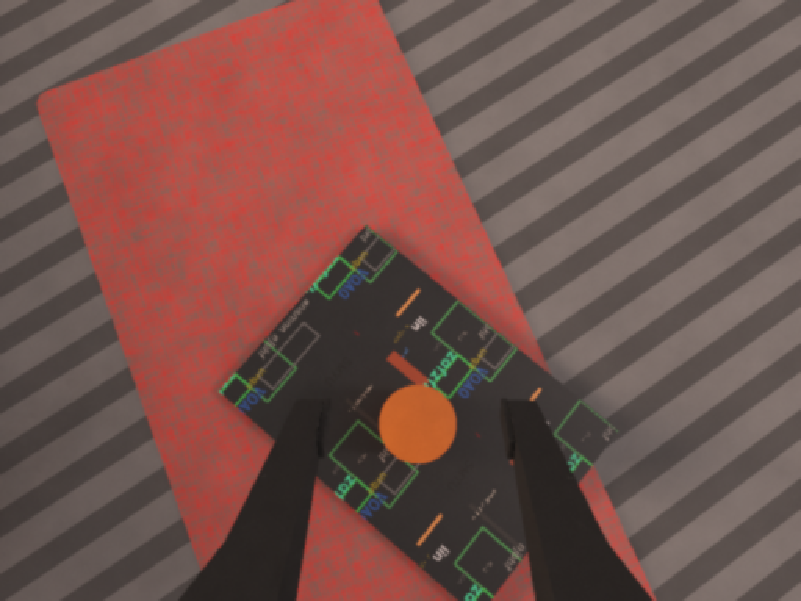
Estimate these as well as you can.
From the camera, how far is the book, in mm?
438 mm
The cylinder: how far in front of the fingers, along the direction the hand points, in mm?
148 mm
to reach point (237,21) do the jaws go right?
No
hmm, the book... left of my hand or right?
Left
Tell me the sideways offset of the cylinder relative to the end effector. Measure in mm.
Right 3 mm
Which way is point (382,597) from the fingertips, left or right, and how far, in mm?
Left 18 mm
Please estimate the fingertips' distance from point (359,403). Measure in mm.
285 mm
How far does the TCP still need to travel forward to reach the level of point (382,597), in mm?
155 mm
